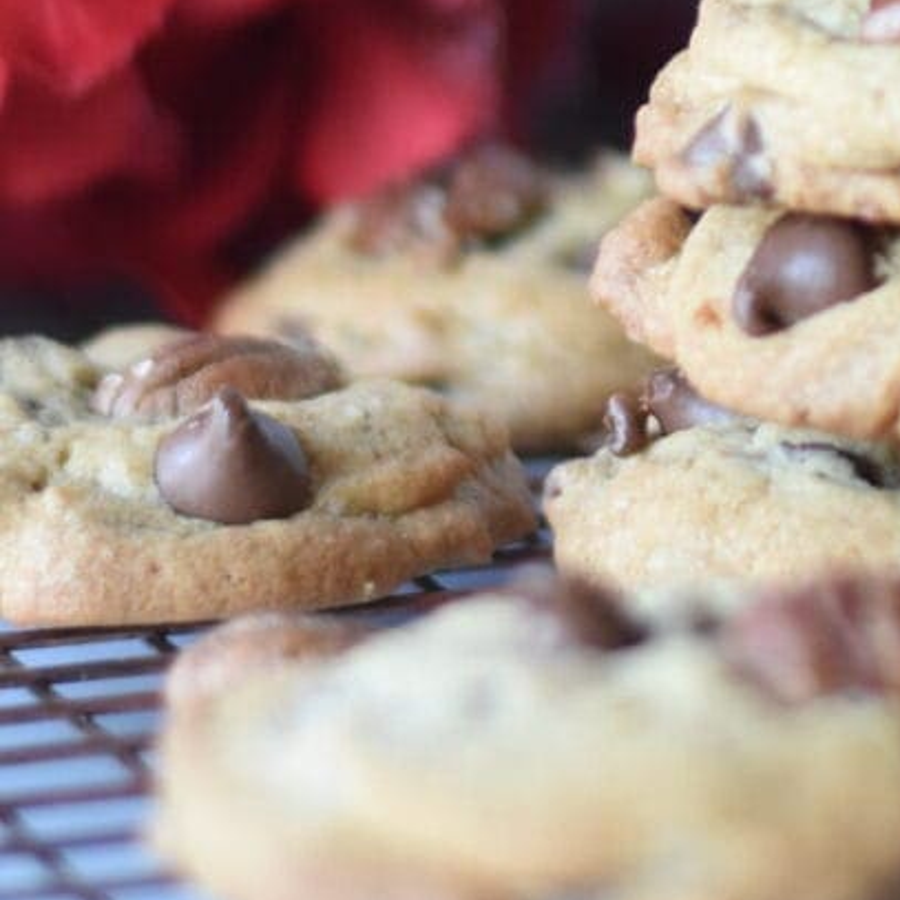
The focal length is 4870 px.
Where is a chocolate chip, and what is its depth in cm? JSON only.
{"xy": [233, 465], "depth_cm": 41.8}
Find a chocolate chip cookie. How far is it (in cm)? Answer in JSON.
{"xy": [624, 775], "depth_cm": 32.9}
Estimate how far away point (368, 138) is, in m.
0.523
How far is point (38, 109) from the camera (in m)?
0.502
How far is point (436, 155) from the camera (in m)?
0.520
